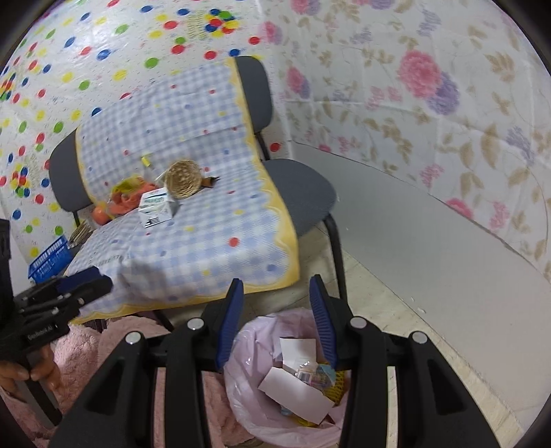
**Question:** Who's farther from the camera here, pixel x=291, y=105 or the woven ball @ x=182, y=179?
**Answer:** pixel x=291, y=105

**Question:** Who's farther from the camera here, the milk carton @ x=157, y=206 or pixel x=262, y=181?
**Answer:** pixel x=262, y=181

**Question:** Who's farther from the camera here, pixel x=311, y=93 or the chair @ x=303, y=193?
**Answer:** pixel x=311, y=93

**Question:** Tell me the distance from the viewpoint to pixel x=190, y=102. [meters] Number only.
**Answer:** 0.485

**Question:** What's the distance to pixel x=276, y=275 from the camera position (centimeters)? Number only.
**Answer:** 33.1

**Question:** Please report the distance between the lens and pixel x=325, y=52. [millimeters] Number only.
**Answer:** 443

